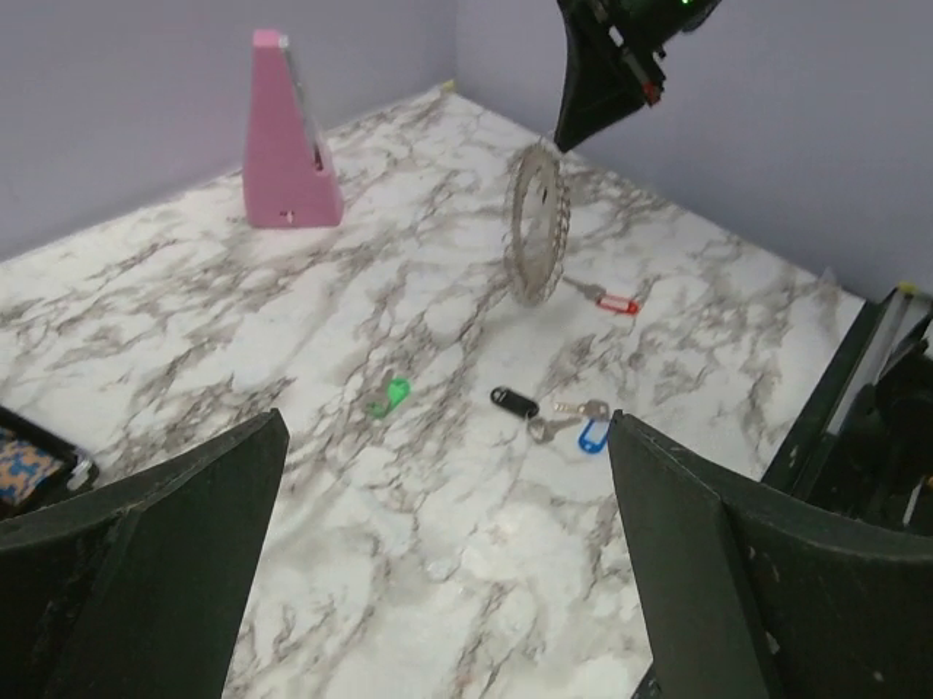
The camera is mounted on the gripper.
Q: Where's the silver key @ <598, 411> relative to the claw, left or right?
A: Right, judging by the image.
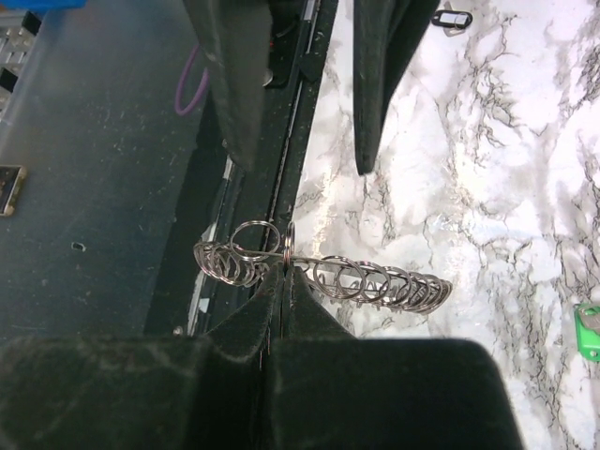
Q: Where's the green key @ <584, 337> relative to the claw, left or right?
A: Right, judging by the image.
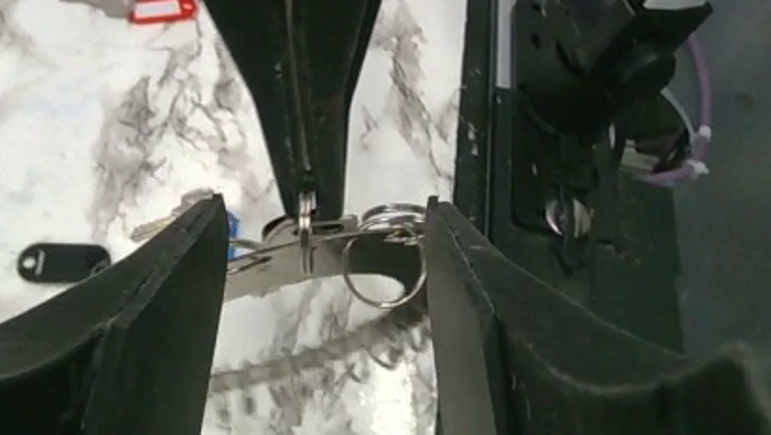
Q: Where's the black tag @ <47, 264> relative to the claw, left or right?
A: Left, judging by the image.
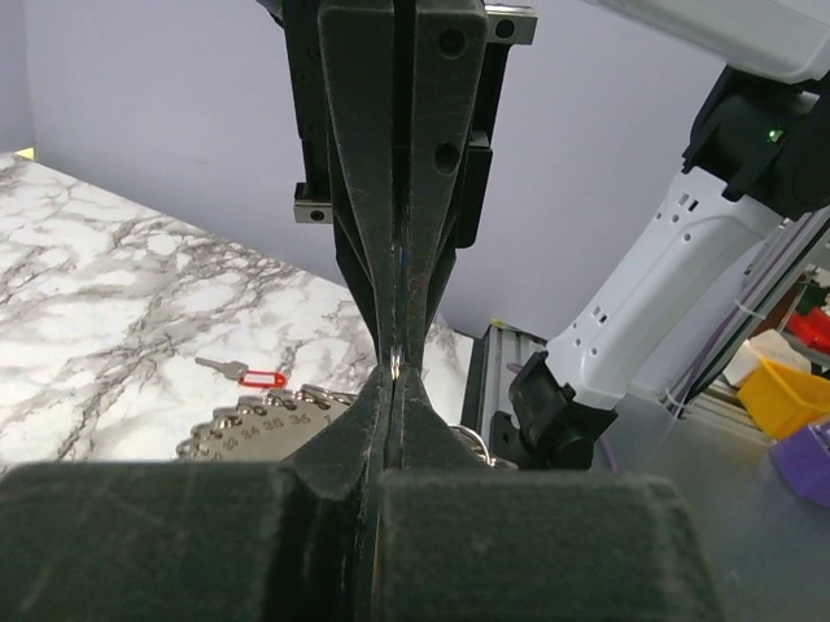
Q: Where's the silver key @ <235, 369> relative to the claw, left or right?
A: Left, judging by the image.
